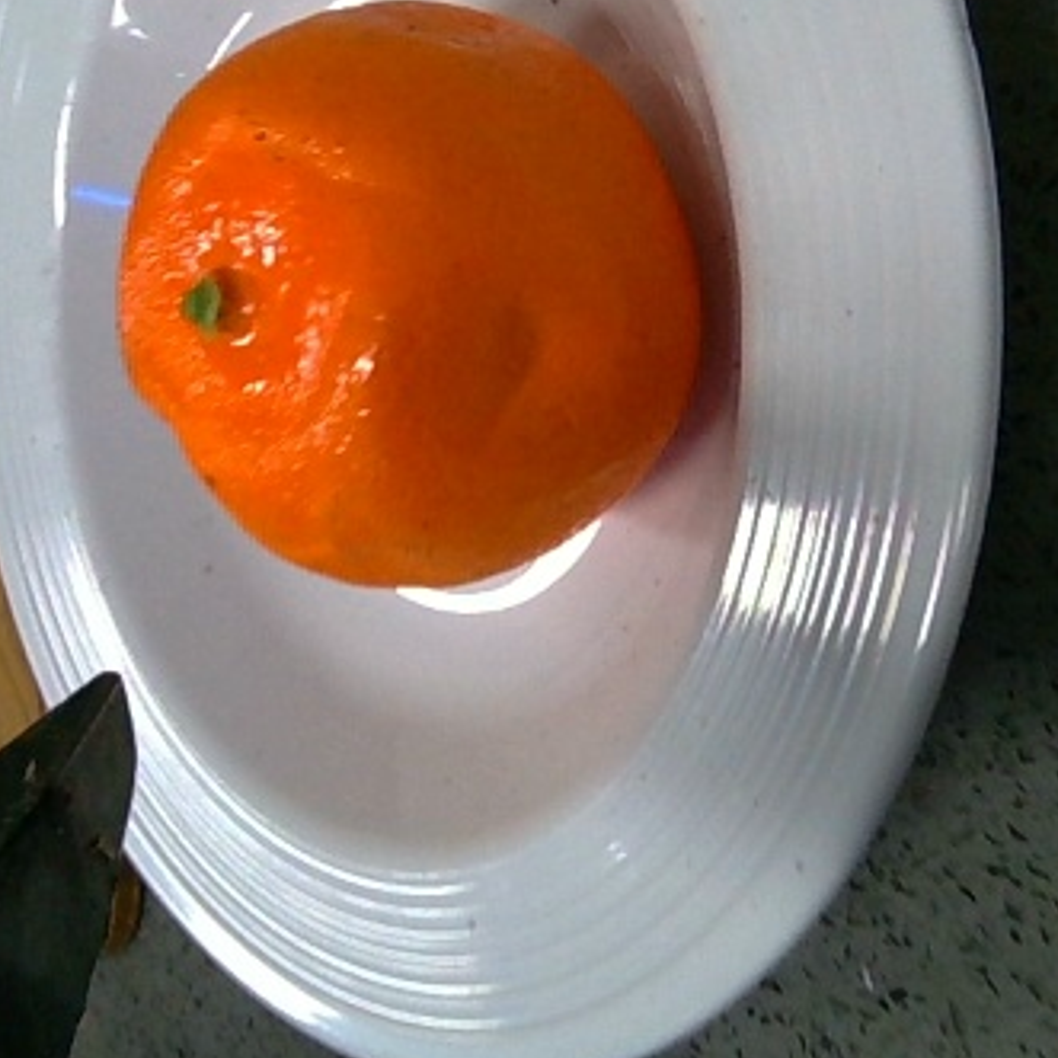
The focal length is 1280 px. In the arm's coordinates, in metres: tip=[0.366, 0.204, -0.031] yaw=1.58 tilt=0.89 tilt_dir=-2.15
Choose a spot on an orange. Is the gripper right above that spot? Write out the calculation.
Orange: at (413, 298)
Where the gripper would land: (869, 634)
Gap right in the image ≈ -0.039 m
Gap up in the image ≈ 0.032 m
Image right, in the arm's axes = (cos(yaw), sin(yaw)) = (cos(1.58), sin(1.58)) = (-0.009, 1.000)
Image up, in the arm's axes = (-sin(yaw), cos(yaw)) = (-1.000, -0.009)
Move = gap right × image right + gap up × image up = -0.039 × (-0.009, 1.000) + 0.032 × (-1.000, -0.009) = (-0.032, -0.039) m
New position = tip + move = (0.366, 0.204) + (-0.032, -0.039) = (0.334, 0.165) m
Distance to move = √((-0.032)² + (-0.039)²) = 0.050 m
Lined up (within 0.02 m)? 0.050 ≥ 0.02, so no
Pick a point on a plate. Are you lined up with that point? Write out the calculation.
Plate: at (500, 832)
Where the gripper would land: (869, 634)
Gap right in the image ≈ -0.058 m
Gap up in the image ≈ -0.039 m
Image right, in the arm's axes = (cos(yaw), sin(yaw)) = (cos(1.58), sin(1.58)) = (-0.009, 1.000)
Image up, in the arm's axes = (-sin(yaw), cos(yaw)) = (-1.000, -0.009)
Move = gap right × image right + gap up × image up = -0.058 × (-0.009, 1.000) + (-0.039) × (-1.000, -0.009) = (0.040, -0.058) m
New position = tip + move = (0.366, 0.204) + (0.040, -0.058) = (0.406, 0.146) m
Distance to move = √(0.040² + (-0.058)²) = 0.070 m
Lined up (within 0.02 m)? 0.070 ≥ 0.02, so no
